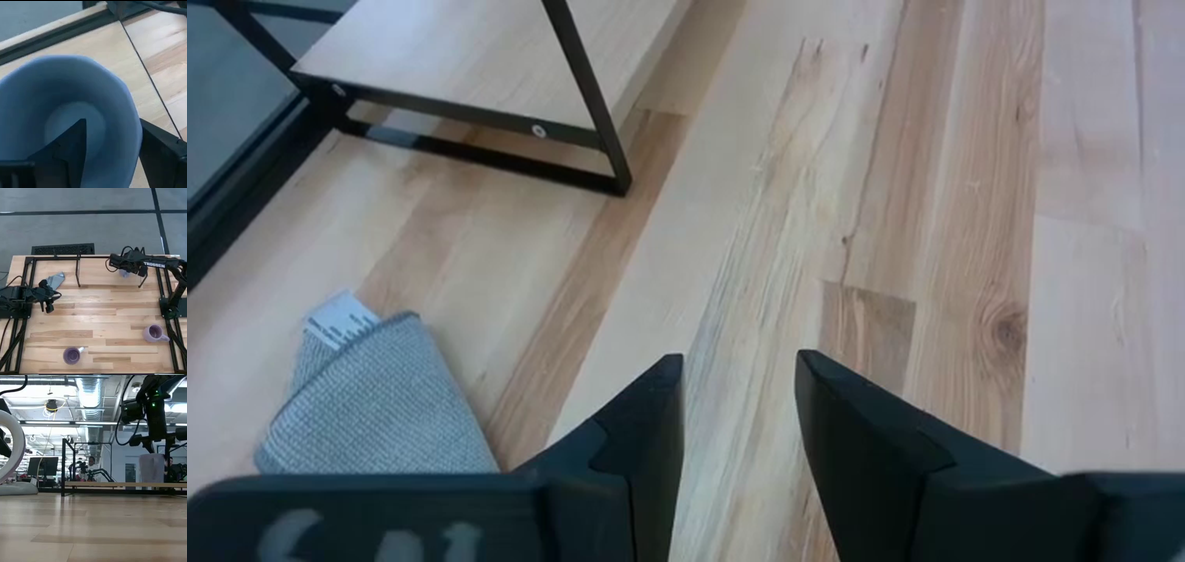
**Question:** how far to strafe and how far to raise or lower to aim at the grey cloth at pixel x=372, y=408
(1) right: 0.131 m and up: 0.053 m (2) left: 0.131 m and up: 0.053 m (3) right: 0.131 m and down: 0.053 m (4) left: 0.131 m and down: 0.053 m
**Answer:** (4) left: 0.131 m and down: 0.053 m

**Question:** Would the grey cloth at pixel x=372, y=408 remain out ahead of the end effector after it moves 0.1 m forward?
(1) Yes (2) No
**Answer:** (2) No

